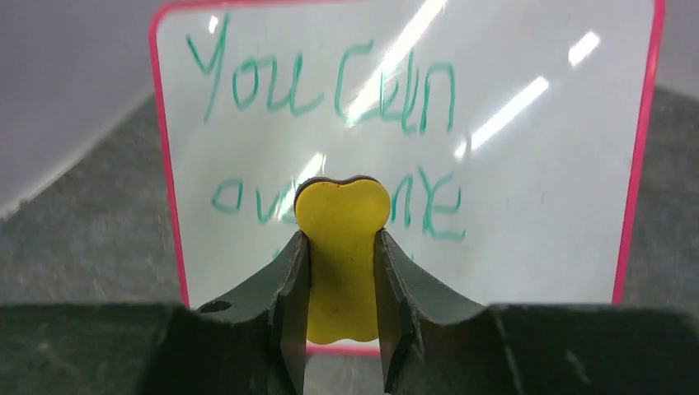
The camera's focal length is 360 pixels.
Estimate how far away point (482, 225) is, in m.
0.26
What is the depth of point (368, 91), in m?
0.25
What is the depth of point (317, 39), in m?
0.25
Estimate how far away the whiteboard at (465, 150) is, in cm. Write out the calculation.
Real size ≈ 34.6 cm
Opposite edges: (164, 154), (642, 149)
Size in pixels = √((642 - 164)² + (154 - 149)²) = 478 px
Depth = focal length · real size / size in pixels = 360 · 34.6 / 478 = 26.1 cm
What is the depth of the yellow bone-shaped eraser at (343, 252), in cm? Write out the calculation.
Real size ≈ 6.2 cm
Opposite edges: (341, 181), (347, 338)
Size in pixels = √((347 - 341)² + (338 - 181)²) = 157 px
Depth = focal length · real size / size in pixels = 360 · 6.2 / 157 = 14.2 cm
